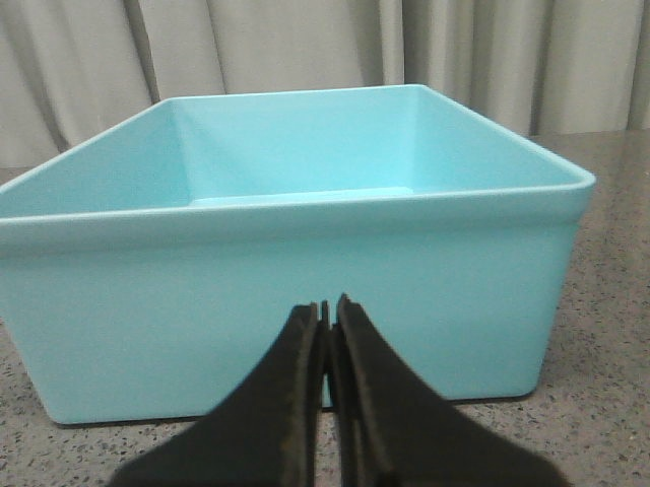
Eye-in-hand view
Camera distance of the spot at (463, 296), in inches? 7.7in
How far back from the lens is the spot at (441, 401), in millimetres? 74mm
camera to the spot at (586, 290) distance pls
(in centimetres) 30.6cm
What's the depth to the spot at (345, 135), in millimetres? 481mm
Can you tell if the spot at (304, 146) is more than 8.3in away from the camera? Yes
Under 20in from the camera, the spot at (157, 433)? Yes
